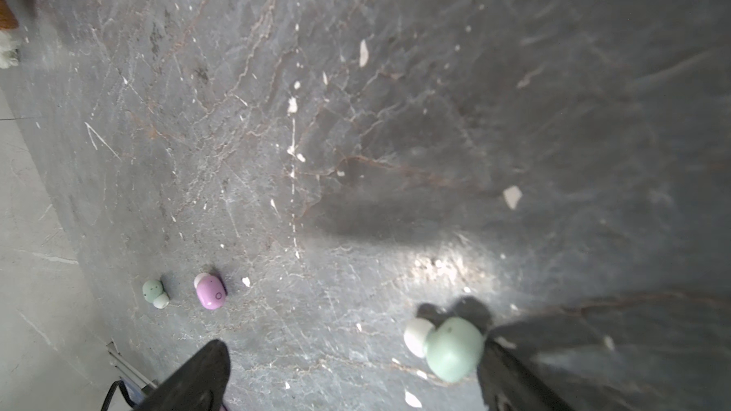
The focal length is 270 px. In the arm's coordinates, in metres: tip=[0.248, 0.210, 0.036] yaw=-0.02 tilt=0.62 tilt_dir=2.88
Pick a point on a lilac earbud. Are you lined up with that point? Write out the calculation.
Lilac earbud: at (211, 292)
Where the gripper would land, going straight down: (388, 308)
Gap right in the image ≈ -0.124 m
Gap up in the image ≈ -0.037 m, ignoring height (the point only appears above the landing spot because of the viewpoint)
Image right, in the arm's axes = (cos(yaw), sin(yaw)) = (cos(-0.02), sin(-0.02)) = (1.000, -0.020)
Image up, in the arm's axes = (-sin(yaw), cos(yaw)) = (0.020, 1.000)
Move = gap right · image right + gap up · image up = -0.124 · (1.000, -0.020) + (-0.037) · (0.020, 1.000) = (-0.125, -0.035) m
New position = tip + move = (0.248, 0.210) + (-0.125, -0.035) = (0.123, 0.175) m
Distance to move = √((-0.125)² + (-0.035)²) = 0.130 m
Lined up (within 0.02 m)? 0.130 ≥ 0.02, so no
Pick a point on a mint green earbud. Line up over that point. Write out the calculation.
Mint green earbud: at (453, 349)
Where the gripper would land, going straight down: (388, 308)
Gap right in the image ≈ 0.030 m
Gap up in the image ≈ 0.006 m, ignoring height (the point only appears below the landing spot because of the viewpoint)
Image right, in the arm's axes = (cos(yaw), sin(yaw)) = (cos(-0.02), sin(-0.02)) = (1.000, -0.020)
Image up, in the arm's axes = (-sin(yaw), cos(yaw)) = (0.020, 1.000)
Move = gap right · image right + gap up · image up = 0.030 · (1.000, -0.020) + 0.006 · (0.020, 1.000) = (0.030, 0.005) m
New position = tip + move = (0.248, 0.210) + (0.030, 0.005) = (0.278, 0.215) m
Distance to move = √(0.030² + 0.005²) = 0.030 m
Lined up before the move (within 0.02 m)? 0.030 ≥ 0.02, so no
